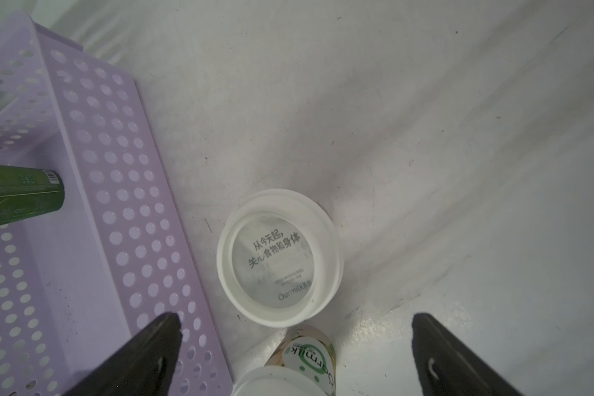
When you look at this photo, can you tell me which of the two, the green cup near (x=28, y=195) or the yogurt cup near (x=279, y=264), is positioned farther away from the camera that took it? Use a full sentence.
Between the yogurt cup near (x=279, y=264) and the green cup near (x=28, y=195), the one that lies farther from the camera is the green cup.
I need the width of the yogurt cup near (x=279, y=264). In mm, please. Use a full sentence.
To grasp the yogurt cup near (x=279, y=264), the gripper must open about 71 millimeters.
